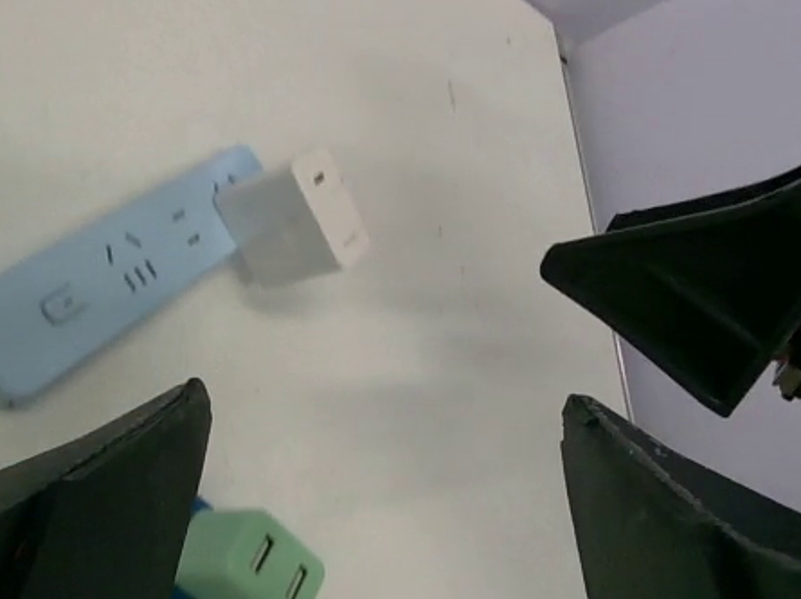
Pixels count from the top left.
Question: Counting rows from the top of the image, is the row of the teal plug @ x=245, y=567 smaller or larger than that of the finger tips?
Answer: larger

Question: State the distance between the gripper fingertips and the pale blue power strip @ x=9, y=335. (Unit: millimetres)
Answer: 173 mm

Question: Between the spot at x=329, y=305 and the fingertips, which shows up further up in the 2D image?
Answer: the spot at x=329, y=305

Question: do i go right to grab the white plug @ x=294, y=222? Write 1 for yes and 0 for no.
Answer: 0

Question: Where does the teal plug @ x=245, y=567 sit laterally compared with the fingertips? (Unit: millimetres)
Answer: left: 47 mm

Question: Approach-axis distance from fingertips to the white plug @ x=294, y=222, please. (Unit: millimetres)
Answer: 157 mm

